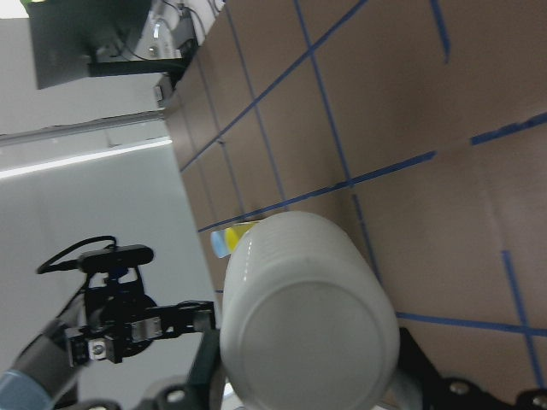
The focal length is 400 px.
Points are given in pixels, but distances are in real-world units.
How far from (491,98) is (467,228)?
0.544ft

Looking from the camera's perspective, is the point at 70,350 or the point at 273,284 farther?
the point at 70,350

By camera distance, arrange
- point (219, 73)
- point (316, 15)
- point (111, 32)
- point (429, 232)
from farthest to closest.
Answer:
point (111, 32)
point (219, 73)
point (316, 15)
point (429, 232)

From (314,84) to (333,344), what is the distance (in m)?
0.63

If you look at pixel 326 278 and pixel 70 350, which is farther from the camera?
pixel 70 350

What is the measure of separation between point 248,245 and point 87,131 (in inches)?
56.86

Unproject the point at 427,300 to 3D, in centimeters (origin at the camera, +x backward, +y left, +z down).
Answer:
(-60.6, -23.2, 14.5)

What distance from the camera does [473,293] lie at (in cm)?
53.3

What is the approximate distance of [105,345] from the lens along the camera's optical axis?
0.39 m

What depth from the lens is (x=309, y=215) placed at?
17.4cm

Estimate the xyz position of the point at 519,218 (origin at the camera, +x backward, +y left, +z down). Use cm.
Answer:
(-45.3, -27.9, 1.5)

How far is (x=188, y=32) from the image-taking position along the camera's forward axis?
45.56 inches

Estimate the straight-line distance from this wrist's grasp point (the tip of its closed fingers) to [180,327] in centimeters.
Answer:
29.8

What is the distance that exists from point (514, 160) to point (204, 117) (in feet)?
2.94

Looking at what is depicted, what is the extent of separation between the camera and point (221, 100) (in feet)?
3.42

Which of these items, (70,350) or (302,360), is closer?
(302,360)

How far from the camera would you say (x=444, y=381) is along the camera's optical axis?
11.3cm

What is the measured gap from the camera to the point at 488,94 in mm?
445

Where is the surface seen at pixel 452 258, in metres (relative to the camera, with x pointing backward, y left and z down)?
(-0.547, -0.244, 0.074)

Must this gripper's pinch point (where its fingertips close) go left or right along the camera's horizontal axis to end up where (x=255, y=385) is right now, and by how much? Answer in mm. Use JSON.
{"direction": "left", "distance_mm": 18}

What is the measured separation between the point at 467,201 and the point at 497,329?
173 mm

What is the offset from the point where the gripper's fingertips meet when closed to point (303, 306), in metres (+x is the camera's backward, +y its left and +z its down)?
(0.035, 0.003, -0.026)

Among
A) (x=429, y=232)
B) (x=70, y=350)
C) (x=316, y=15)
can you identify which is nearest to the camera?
(x=70, y=350)

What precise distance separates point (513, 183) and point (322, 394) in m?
0.42

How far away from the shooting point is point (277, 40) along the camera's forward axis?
75.9cm

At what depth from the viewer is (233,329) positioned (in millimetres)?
129

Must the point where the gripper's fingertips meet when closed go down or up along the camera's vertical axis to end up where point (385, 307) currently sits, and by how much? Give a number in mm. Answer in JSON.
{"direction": "up", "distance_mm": 24}
